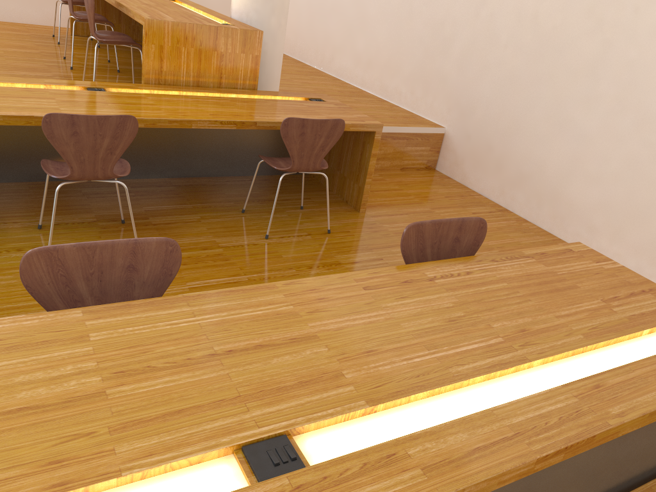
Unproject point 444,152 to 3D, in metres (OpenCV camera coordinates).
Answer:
(1.00, -0.80, 4.90)

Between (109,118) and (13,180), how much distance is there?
4.16 ft

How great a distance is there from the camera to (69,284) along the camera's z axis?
4.69 ft

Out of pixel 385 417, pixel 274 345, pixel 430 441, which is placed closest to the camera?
pixel 430 441

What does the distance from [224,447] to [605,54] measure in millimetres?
3559

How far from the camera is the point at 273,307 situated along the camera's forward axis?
1.46 meters

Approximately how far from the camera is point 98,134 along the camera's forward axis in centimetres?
247

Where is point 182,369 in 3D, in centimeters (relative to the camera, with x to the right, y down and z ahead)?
(-31, 26, 119)

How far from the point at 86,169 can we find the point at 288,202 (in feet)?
4.81

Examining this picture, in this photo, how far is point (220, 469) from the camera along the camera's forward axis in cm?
100

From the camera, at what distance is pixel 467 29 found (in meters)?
4.54

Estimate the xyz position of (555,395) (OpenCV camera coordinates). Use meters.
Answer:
(0.53, 0.35, 1.32)

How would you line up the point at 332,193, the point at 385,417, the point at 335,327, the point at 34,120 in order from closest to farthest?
the point at 385,417 < the point at 335,327 < the point at 34,120 < the point at 332,193

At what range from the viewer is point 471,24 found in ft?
14.8

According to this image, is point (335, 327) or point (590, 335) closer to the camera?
point (335, 327)

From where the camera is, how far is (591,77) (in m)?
3.67

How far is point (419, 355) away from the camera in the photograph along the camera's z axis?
138cm

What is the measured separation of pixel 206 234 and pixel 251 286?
5.49 feet

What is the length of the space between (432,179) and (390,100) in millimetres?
1179

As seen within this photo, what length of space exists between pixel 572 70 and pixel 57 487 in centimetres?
386

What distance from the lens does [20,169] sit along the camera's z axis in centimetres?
332

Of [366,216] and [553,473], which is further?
[366,216]

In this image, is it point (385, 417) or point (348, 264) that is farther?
point (348, 264)
